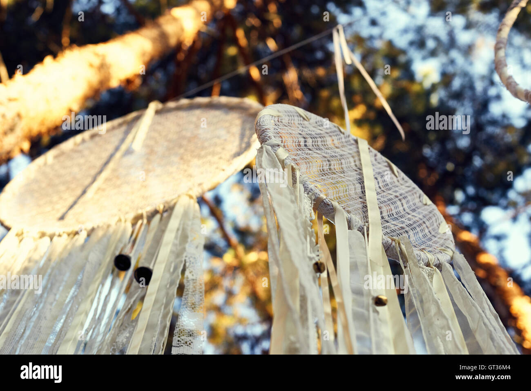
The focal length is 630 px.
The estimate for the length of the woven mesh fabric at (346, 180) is 0.254 m.
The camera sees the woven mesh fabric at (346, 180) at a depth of 0.665 m.
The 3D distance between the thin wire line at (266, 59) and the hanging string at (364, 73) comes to 0.180 m.
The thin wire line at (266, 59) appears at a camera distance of 0.972 m.
